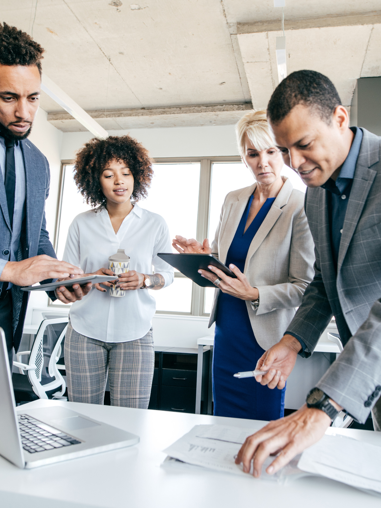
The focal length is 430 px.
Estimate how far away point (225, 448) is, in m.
0.82
